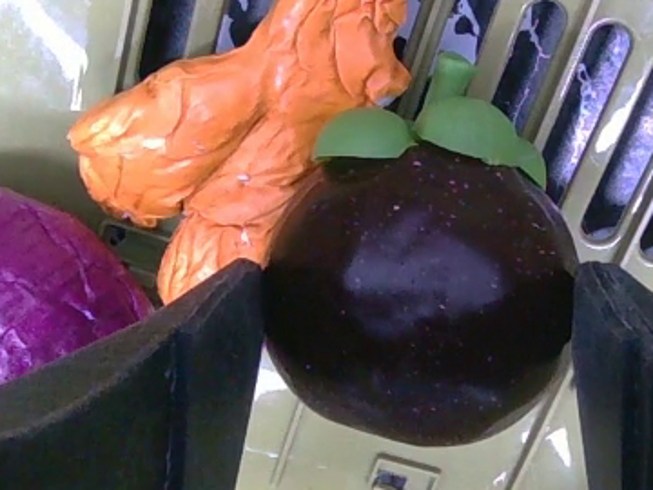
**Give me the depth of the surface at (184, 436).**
Approximately 10.9 centimetres.

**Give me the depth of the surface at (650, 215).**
Approximately 18.6 centimetres.

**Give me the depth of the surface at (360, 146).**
Approximately 14.9 centimetres.

